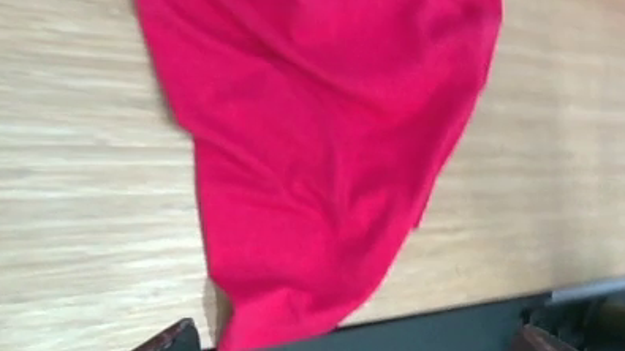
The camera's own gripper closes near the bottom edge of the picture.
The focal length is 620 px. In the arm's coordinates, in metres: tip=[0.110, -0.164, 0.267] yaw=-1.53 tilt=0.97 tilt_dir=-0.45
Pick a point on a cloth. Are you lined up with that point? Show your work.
Cloth: at (320, 19)
Spot straight below the gripper: (108, 275)
Gap right in the image ≈ 0.134 m
Gap up in the image ≈ 0.169 m
Image right, in the arm's axes = (cos(yaw), sin(yaw)) = (cos(-1.53), sin(-1.53)) = (0.041, -0.999)
Image up, in the arm's axes = (-sin(yaw), cos(yaw)) = (0.999, 0.041)
Move = gap right * image right + gap up * image up = 0.134 * (0.041, -0.999) + 0.169 * (0.999, 0.041) = (0.174, -0.127) m
Target = tip + move = (0.110, -0.164) + (0.174, -0.127) = (0.284, -0.291) m
Distance to move = sqrt(0.174^2 + (-0.127)^2) = 0.215 m
Lined up (within 0.02 m)? 0.215 >= 0.02, so no
